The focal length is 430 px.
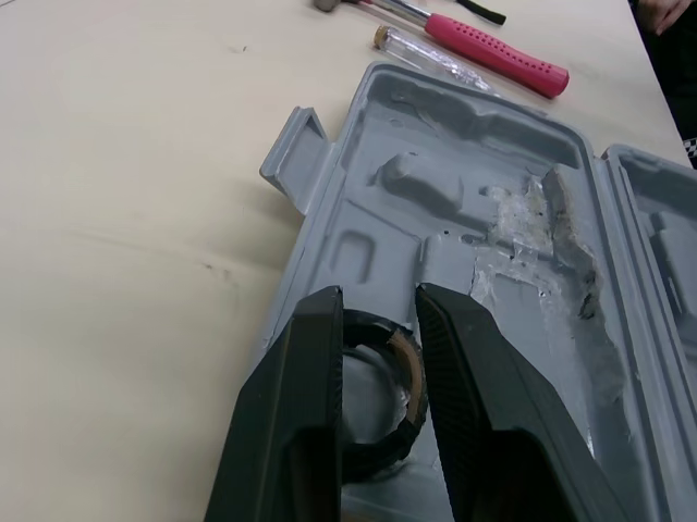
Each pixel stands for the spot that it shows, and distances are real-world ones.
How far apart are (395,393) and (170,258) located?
8.6 cm

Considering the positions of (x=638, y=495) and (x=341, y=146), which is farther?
(x=341, y=146)

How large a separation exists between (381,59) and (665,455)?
0.23 meters

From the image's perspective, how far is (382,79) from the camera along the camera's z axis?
20.3 cm

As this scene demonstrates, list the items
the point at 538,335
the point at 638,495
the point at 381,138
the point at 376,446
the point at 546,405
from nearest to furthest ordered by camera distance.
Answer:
the point at 546,405, the point at 376,446, the point at 638,495, the point at 538,335, the point at 381,138

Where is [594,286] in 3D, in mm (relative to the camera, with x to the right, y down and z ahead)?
(92, 10, 159)

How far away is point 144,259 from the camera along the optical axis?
143mm

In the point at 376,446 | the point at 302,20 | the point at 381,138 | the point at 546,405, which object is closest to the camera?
the point at 546,405

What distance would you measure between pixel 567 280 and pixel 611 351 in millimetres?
32

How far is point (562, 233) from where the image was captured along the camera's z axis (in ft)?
0.58

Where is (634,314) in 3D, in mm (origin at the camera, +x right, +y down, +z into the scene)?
(104, 20, 154)

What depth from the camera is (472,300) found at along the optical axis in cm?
8.3

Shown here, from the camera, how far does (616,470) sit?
0.415ft

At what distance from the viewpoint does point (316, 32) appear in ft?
0.85

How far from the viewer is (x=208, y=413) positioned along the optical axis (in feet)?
0.39

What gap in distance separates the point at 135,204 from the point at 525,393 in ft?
0.47

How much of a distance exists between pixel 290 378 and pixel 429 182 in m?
0.12

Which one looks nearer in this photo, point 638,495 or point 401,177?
point 638,495

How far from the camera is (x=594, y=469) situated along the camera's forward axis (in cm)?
5.5

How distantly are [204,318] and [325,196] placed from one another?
5.6cm

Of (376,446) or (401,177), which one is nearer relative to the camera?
(376,446)

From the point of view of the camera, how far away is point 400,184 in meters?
0.17

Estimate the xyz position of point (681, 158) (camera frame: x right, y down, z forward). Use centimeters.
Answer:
(20.1, -6.2, 25.6)
